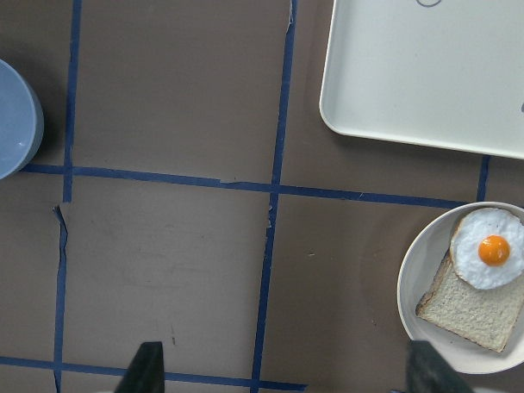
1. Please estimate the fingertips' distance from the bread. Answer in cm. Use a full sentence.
Measured from the fingertips, the bread is 39.9 centimeters away.
